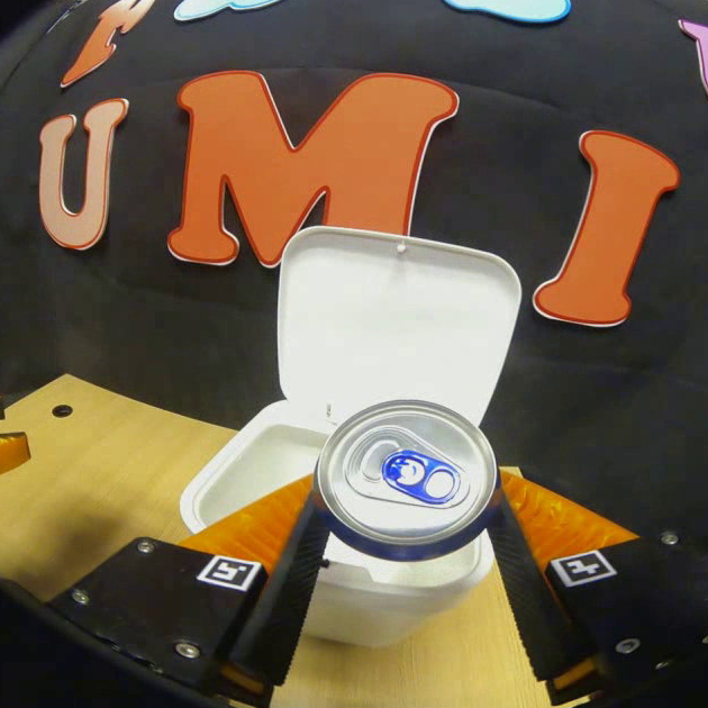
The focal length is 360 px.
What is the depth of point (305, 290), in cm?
27.5
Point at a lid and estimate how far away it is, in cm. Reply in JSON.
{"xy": [400, 303], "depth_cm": 27.0}
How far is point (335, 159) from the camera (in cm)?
35.8
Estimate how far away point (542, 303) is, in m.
0.43
